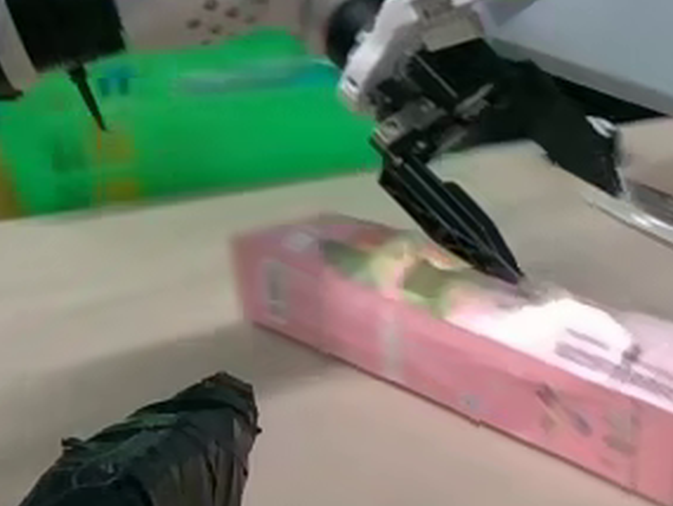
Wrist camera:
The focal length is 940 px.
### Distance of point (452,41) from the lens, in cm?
~39.3 centimetres.

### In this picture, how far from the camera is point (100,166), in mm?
~698 millimetres.

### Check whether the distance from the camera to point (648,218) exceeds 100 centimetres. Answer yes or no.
No.

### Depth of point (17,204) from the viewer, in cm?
~70.4 centimetres.

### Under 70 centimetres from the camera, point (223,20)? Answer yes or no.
Yes.

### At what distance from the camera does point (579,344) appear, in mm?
~367 millimetres.

